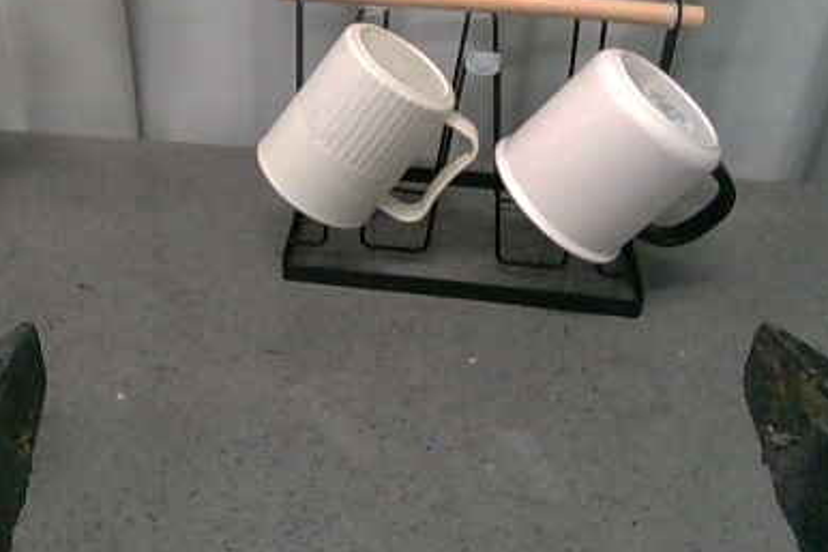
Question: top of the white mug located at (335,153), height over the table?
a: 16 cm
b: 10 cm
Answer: a: 16 cm

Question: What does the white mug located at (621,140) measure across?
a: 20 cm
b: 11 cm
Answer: b: 11 cm

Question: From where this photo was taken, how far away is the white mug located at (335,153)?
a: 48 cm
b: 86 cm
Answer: a: 48 cm

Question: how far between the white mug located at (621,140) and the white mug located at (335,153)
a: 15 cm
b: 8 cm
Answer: a: 15 cm

